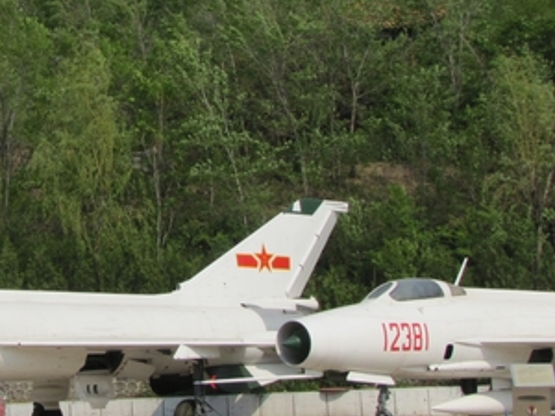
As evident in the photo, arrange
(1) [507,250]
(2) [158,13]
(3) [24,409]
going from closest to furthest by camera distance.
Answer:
1. (3) [24,409]
2. (1) [507,250]
3. (2) [158,13]

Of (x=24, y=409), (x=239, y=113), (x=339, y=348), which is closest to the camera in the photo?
(x=339, y=348)

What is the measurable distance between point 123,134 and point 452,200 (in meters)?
9.45

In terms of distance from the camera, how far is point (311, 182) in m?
36.8

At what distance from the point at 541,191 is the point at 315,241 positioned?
1228cm

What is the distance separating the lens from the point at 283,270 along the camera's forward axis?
2274 centimetres

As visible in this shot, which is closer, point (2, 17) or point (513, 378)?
point (513, 378)

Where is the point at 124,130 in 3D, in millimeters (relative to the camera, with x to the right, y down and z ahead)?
(-4307, -2210, 35522)

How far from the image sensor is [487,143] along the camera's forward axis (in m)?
35.7

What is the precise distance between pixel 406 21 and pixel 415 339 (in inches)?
1076

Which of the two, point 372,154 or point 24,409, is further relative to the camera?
point 372,154

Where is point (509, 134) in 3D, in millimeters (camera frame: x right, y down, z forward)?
(5893, -1876, 33543)

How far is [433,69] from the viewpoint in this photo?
1536 inches

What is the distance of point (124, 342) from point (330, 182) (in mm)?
19473

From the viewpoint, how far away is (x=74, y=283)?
31.6m

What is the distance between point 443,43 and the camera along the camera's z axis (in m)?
42.2

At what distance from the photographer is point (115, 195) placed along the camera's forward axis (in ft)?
114

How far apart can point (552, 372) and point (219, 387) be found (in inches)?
307

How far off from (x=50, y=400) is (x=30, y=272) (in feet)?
39.9

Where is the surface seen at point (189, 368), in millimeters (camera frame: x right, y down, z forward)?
(-1429, 2636, 20530)

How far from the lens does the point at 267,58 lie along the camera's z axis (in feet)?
126

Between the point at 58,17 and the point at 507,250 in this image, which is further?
the point at 58,17

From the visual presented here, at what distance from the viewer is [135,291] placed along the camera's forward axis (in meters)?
30.7
